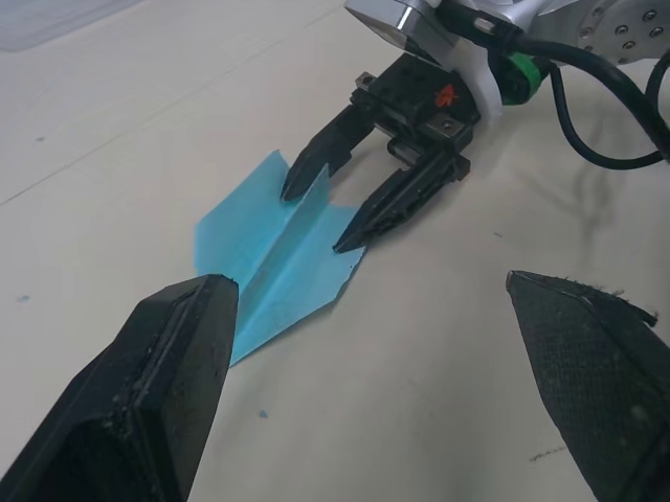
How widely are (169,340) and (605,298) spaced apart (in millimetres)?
76

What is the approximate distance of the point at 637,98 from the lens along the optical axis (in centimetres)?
16.6

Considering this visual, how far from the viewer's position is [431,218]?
9.42 inches

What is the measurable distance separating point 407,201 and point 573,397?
0.146 m

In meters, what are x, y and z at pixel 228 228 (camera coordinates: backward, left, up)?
(-0.224, 0.058, 0.012)

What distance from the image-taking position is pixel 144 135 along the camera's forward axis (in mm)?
314

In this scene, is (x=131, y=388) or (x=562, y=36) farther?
(x=562, y=36)

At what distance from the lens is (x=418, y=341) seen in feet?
0.638

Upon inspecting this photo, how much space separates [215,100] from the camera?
335mm

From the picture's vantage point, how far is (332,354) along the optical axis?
19.2 cm

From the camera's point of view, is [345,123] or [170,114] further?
[170,114]

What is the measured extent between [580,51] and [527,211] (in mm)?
94

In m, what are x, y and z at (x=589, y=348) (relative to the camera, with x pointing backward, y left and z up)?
(-0.070, -0.044, -0.017)

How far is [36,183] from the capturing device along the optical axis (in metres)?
0.286

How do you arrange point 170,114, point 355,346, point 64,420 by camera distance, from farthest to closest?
point 170,114 > point 355,346 > point 64,420

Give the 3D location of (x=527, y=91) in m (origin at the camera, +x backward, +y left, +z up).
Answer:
(-0.215, -0.101, 0.084)

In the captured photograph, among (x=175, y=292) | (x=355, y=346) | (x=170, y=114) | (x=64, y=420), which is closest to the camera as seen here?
(x=64, y=420)

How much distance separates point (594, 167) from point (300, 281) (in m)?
0.192

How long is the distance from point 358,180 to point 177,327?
0.202 metres

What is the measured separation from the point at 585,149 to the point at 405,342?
5.91 inches

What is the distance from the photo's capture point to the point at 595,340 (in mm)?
69

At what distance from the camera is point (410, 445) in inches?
6.49

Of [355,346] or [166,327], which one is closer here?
[166,327]
